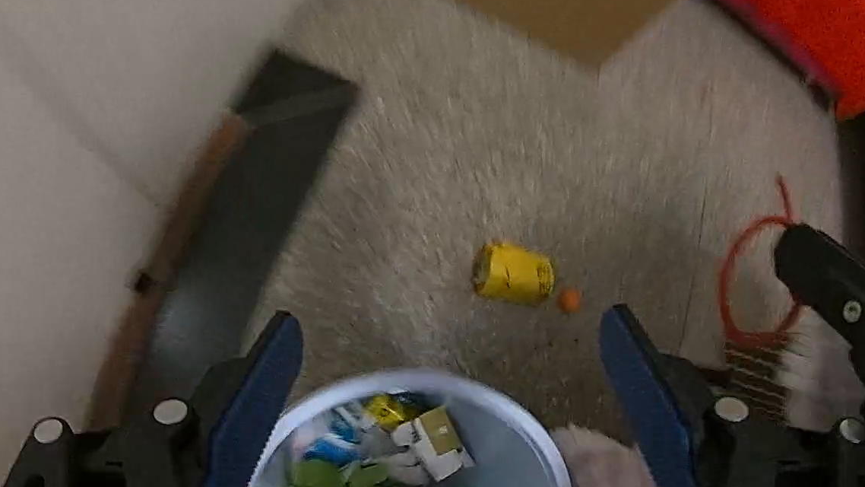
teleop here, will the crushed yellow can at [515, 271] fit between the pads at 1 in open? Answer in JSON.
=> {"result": false}
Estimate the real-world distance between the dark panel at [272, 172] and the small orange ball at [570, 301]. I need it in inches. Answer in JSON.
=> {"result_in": 16.8}
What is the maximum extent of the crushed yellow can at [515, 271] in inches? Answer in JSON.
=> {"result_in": 4.3}
